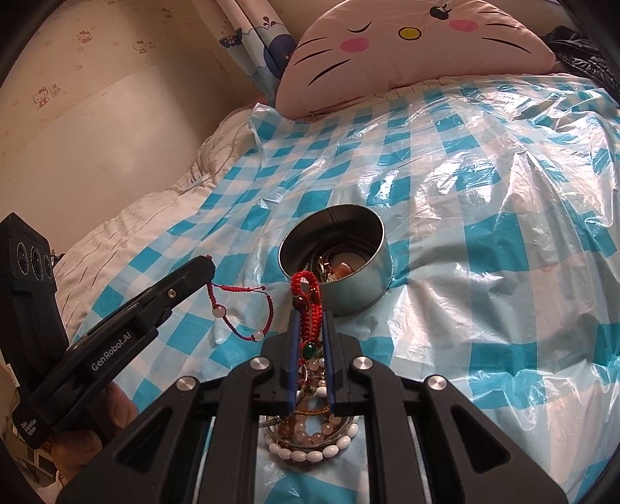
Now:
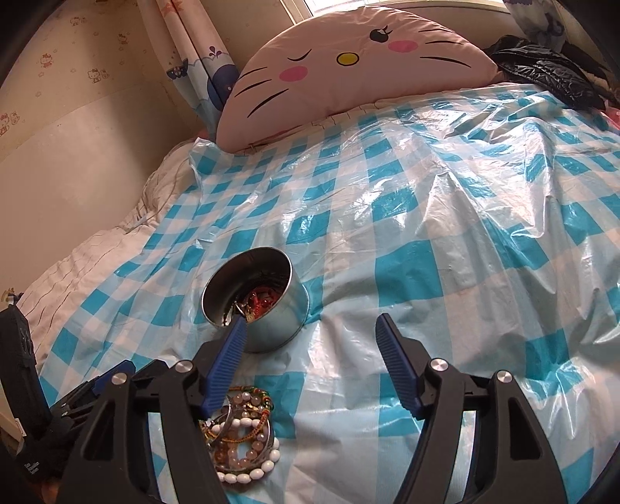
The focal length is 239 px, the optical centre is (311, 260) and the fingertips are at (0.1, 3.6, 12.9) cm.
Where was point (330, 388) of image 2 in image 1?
[420, 356]
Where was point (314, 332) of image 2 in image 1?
[401, 297]
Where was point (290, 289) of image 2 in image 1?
[381, 248]
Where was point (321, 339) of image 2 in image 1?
[409, 303]
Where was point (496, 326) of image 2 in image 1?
[577, 305]
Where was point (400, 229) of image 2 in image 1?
[486, 200]
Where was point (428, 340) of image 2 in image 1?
[516, 312]
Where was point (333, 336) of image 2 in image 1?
[423, 301]
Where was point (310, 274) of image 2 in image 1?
[394, 237]
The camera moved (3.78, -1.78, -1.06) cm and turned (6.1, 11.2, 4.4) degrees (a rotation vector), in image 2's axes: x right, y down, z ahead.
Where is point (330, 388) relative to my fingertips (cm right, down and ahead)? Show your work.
Same point in image 1: (420, 356)
Lens distortion: too large to triangulate
Depth by eye: about 15.8 cm
Right of the camera: about 1.4 cm
Down from the camera: about 9.5 cm
Offset = (right, down, depth) - fingertips = (1.4, 9.5, 15.8) - (0.1, 3.6, 12.9) = (1.3, 5.9, 2.9) cm
Between the fingers? no
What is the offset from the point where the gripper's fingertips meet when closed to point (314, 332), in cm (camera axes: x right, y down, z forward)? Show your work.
Same point in image 1: (401, 297)
Lens distortion: too large to triangulate
Depth by eye: about 20.6 cm
Right of the camera: about 0.3 cm
Down from the camera: about 6.5 cm
Offset = (right, down, depth) - fingertips = (0.3, 6.5, 20.6) - (0.1, 3.6, 12.9) = (0.2, 2.9, 7.7) cm
Between the fingers? no
